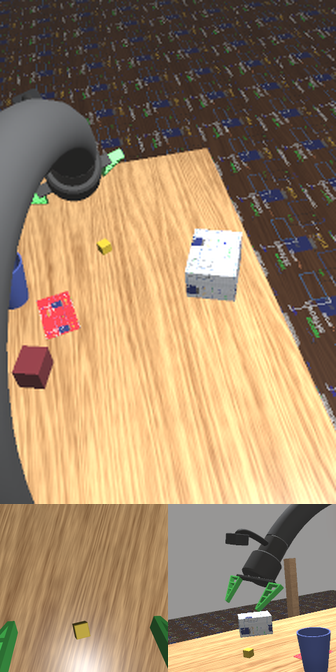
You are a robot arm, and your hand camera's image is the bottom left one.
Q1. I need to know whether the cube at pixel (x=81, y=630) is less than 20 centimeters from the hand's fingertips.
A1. Yes

